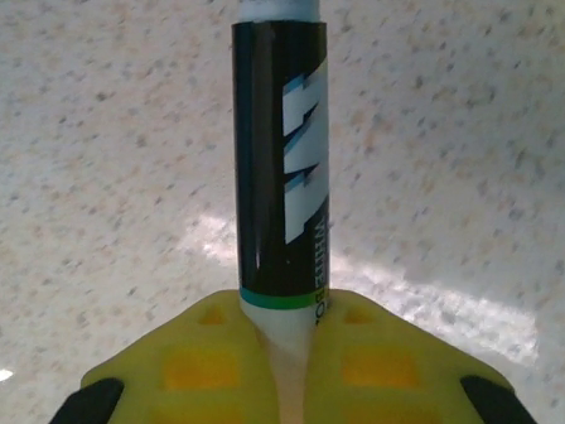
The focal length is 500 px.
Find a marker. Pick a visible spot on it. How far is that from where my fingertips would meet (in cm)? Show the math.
Where the fingertips would meet: pixel (291, 322), depth ~ 9.3 cm
Marker: pixel (278, 35), depth ~ 7.2 cm
Forward = object depth - fingertip depth = 7.2 - 9.3 = -2.1 cm
Right of the fingertips ~ -0.2 cm
Down from the fingertips ~ -5.0 cm
Total distance = sqrt(forward**2 + right**2 + down**2) = sqrt((-2.1)**2 + (-0.2)**2 + (-5.0)**2) = 5.4 cm
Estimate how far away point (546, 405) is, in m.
0.138
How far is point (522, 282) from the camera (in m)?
0.135
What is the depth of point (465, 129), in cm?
13.5
